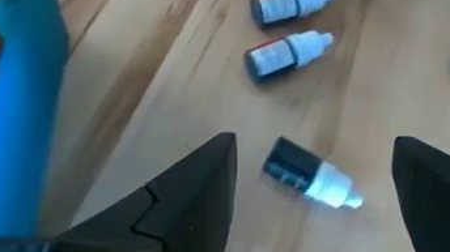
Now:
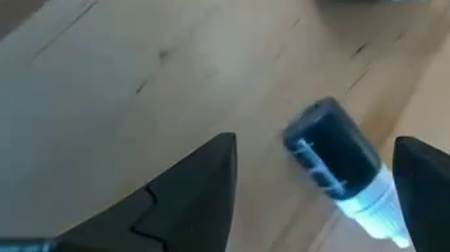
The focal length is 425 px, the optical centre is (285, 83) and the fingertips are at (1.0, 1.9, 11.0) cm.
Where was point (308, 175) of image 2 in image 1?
[282, 183]
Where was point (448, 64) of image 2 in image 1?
[357, 87]
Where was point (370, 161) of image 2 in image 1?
[318, 156]
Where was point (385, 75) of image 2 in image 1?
[318, 110]
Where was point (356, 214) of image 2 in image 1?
[319, 195]
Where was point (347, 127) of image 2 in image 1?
[295, 147]
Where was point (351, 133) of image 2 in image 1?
[300, 147]
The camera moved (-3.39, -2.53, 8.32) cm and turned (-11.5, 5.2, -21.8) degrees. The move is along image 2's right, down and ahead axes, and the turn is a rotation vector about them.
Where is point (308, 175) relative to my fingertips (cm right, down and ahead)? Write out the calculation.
Match in image 1: (282, 183)
Lens distortion: small
Without the rotation = (282, 183) rotated by (11.5, -5.2, 21.8) degrees = (224, 83)
Parallax in y = 83 - 175 = -92 px
Pixels from centre = 83 - 83 = 0 px
Depth = (focal length * move down - pixels from centre * move ahead) / parallax = (425 * (-2.53) - 0 * 8.32) / (-92) = (-1075.25 - 0) / (-92) = -1075.25 / (-92) = 11.7 cm
Right of the camera = (x - centre x) * depth / focal length = (308 - 285) * 11.7 / 425 = 0.6 cm
Down from the camera = (y - centre y) * depth / focal length = (175 - 83) * 11.7 / 425 = 2.5 cm
From the fingertips = (right, down, depth) - fingertips = (0.6, 2.5, 11.7) - (1.0, 1.9, 11.0) = (-0.4, 0.6, 0.7) cm
Is that point where the fingertips would close? yes
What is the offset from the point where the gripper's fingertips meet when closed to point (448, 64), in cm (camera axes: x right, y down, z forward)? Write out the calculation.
Match in image 1: (357, 87)
Lens distortion: small
Without the rotation = (357, 87) rotated by (11.5, -5.2, 21.8) degrees = (329, 23)
Parallax in x = 329 - 448 = -119 px
Pixels from centre = 329 - 285 = 44 px
Depth = (focal length * move right - pixels from centre * move ahead) / parallax = (425 * (-3.39) - 44 * 8.32) / (-119) = (-1440.75 - 366.08) / (-119) = -1806.83 / (-119) = 15.2 cm
Right of the camera = (x - centre x) * depth / focal length = (448 - 285) * 15.2 / 425 = 5.8 cm
Down from the camera = (y - centre y) * depth / focal length = (64 - 83) * 15.2 / 425 = -0.7 cm
From the fingertips = (right, down, depth) - fingertips = (5.8, -0.7, 15.2) - (1.0, 1.9, 11.0) = (4.8, -2.6, 4.2) cm
Is that point where the fingertips would close? no
